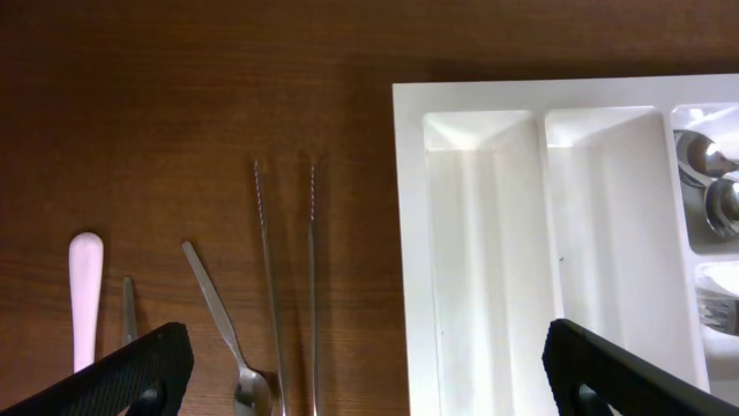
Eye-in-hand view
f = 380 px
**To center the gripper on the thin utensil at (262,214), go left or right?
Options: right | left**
left

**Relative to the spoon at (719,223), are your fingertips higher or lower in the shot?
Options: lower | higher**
lower

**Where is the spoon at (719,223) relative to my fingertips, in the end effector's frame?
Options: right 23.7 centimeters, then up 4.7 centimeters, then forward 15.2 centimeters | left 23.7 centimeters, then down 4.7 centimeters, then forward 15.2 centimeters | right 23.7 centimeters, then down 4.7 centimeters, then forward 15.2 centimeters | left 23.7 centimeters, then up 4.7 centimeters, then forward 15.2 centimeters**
right 23.7 centimeters, then down 4.7 centimeters, then forward 15.2 centimeters

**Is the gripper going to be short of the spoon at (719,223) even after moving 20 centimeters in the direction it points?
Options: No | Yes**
No

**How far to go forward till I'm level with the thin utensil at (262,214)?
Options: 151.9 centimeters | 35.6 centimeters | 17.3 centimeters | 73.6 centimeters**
17.3 centimeters

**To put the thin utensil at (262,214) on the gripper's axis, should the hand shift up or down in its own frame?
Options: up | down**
down

